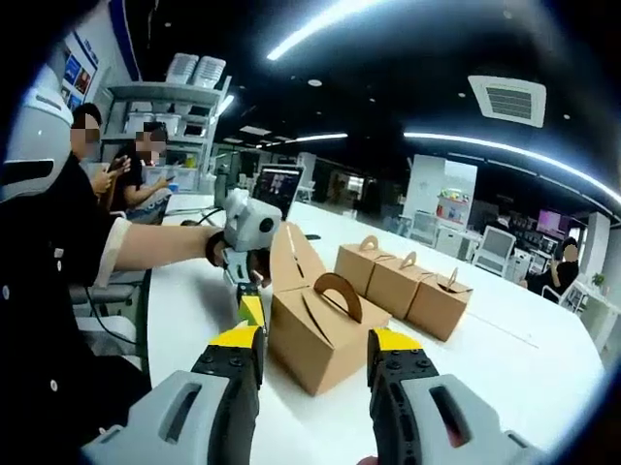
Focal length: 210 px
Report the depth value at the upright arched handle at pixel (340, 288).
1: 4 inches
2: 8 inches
2
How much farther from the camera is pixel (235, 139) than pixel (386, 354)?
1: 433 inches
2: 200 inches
2
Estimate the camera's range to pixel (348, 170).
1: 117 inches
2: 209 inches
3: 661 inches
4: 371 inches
2
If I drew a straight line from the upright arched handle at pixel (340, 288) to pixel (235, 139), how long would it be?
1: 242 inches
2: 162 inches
1
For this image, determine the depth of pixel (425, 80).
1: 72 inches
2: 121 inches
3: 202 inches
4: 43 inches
1
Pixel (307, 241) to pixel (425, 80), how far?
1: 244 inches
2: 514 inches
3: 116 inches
3
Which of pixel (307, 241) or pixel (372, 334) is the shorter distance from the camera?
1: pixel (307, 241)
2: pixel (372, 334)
2
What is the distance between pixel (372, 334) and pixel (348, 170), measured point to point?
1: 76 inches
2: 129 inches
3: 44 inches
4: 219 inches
4
